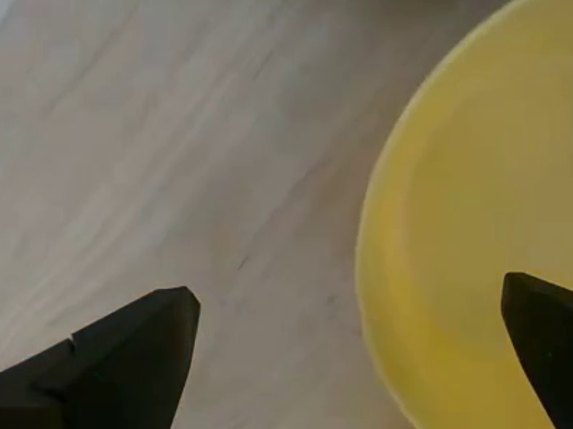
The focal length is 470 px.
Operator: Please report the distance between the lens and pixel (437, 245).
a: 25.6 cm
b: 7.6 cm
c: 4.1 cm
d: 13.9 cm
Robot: d
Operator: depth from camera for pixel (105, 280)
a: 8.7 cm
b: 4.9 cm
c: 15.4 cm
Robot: c
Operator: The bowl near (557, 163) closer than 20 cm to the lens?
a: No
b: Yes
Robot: b
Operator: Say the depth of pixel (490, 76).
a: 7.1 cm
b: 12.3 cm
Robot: b
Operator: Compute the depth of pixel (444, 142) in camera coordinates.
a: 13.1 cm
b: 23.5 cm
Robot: a
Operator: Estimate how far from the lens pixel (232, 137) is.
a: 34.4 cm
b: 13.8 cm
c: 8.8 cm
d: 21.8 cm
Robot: b
